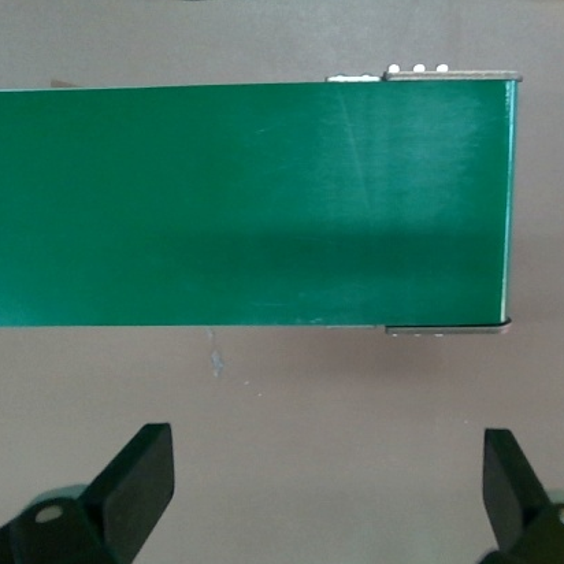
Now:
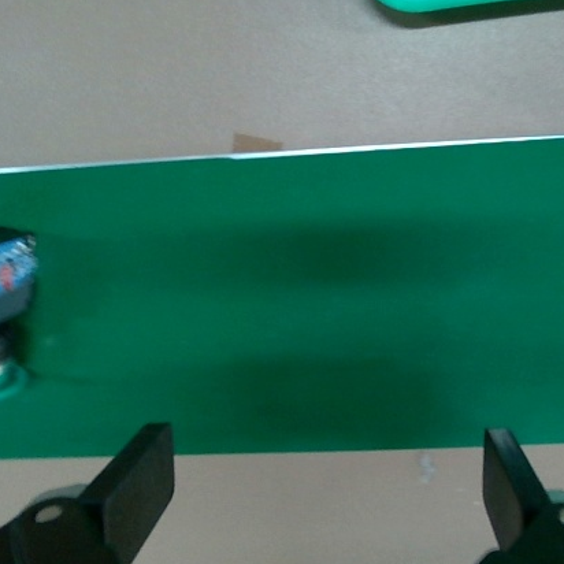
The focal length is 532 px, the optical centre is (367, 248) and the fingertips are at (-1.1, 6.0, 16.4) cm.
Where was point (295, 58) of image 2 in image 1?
[96, 18]
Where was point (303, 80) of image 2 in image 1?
[103, 37]
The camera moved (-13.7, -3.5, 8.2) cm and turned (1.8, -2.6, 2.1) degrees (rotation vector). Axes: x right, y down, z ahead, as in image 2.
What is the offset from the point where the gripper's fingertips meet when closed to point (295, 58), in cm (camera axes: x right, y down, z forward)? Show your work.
In image 1: (96, 18)
Lens distortion: small
Without the rotation = (96, 18) rotated by (-1.8, 2.6, -2.1) degrees = (121, 52)
Parallax in x = 121 − 295 = -174 px
Pixels from centre = 121 − 367 = -246 px
Depth = (focal length × move right − pixels from centre × move ahead) ÷ parallax = (532 × (-13.7) − (-246) × 8.2) ÷ (-174) = (-7288.4 − (-2017.2)) ÷ (-174) = -5271.2 ÷ (-174) = 30.3 cm
Right of the camera = (x − centre x) × depth ÷ focal length = (295 − 367) × 30.3 ÷ 532 = -4.1 cm
Down from the camera = (y − centre y) × depth ÷ focal length = (58 − 248) × 30.3 ÷ 532 = -10.8 cm
From the fingertips = (right, down, depth) − fingertips = (-4.1, -10.8, 30.3) − (-1.1, 6.0, 16.4) = (-3.0, -16.8, 13.9) cm
Would closing now pinch that exact spot? no
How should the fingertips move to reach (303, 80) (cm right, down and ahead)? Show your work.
In image 1: (103, 37)
Lens distortion: small
Without the rotation = (103, 37) rotated by (-1.8, 2.6, -2.1) degrees = (128, 69)
Parallax in x = 128 − 303 = -175 px
Pixels from centre = 128 − 367 = -239 px
Depth = (focal length × move right − pixels from centre × move ahead) ÷ parallax = (532 × (-13.7) − (-239) × 8.2) ÷ (-175) = (-7288.4 − (-1959.8)) ÷ (-175) = -5328.6 ÷ (-175) = 30.4 cm
Right of the camera = (x − centre x) × depth ÷ focal length = (303 − 367) × 30.4 ÷ 532 = -3.7 cm
Down from the camera = (y − centre y) × depth ÷ focal length = (80 − 248) × 30.4 ÷ 532 = -9.6 cm
From the fingertips = (right, down, depth) − fingertips = (-3.7, -9.6, 30.4) − (-1.1, 6.0, 16.4) = (-2.6, -15.6, 14.0) cm
Would closing now pinch that exact spot? no
